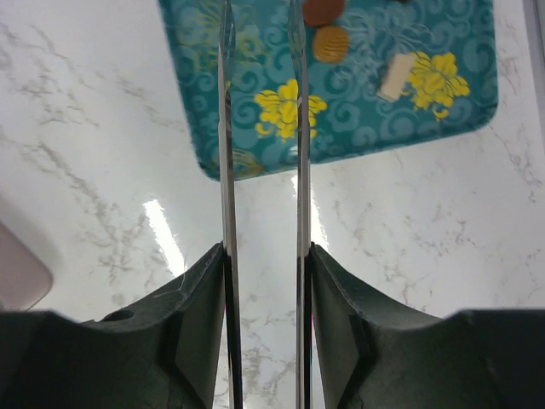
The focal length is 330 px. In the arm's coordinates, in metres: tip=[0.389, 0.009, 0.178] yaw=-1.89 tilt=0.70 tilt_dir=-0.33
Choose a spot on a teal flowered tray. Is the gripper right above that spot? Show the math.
Teal flowered tray: pixel (449, 98)
Going straight down, the gripper lands at: (266, 198)
Offset right in the image ≈ 0.163 m
Offset up in the image ≈ 0.090 m
Image right, in the arm's axes = (cos(yaw), sin(yaw)) = (cos(-1.89), sin(-1.89)) = (-0.314, -0.949)
Image up, in the arm's axes = (-sin(yaw), cos(yaw)) = (0.949, -0.314)
Move = offset right × image right + offset up × image up = 0.163 × (-0.314, -0.949) + 0.090 × (0.949, -0.314) = (0.034, -0.183) m
Target = tip + move = (0.389, 0.009) + (0.034, -0.183) = (0.423, -0.174) m
Length of the move = √(0.034² + (-0.183)²) = 0.186 m
Lined up (within 0.02 m)? 0.186 ≥ 0.02, so no
